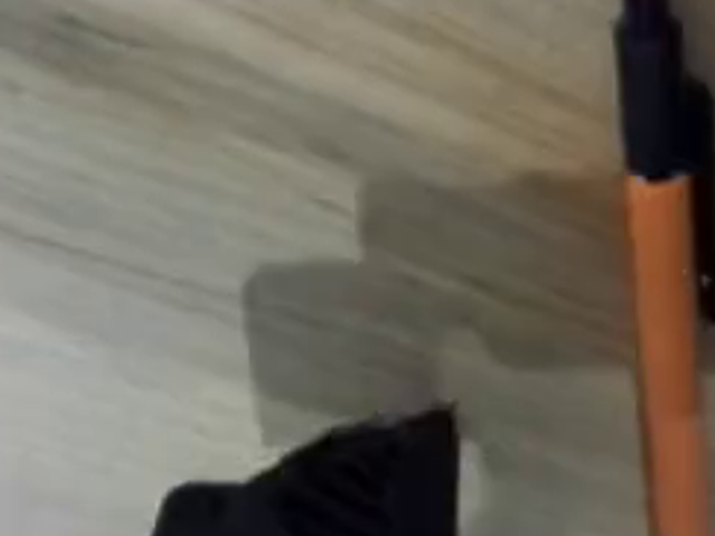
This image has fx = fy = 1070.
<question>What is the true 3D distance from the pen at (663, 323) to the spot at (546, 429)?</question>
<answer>~0.037 metres</answer>
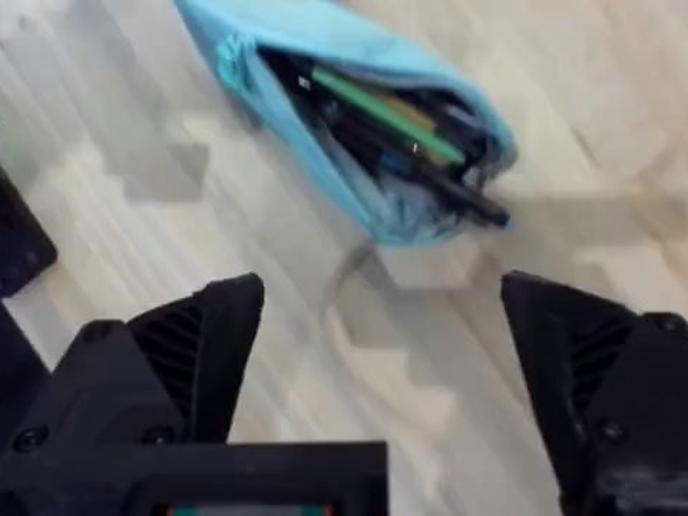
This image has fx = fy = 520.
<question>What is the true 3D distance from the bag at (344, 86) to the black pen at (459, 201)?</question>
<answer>~0.105 metres</answer>
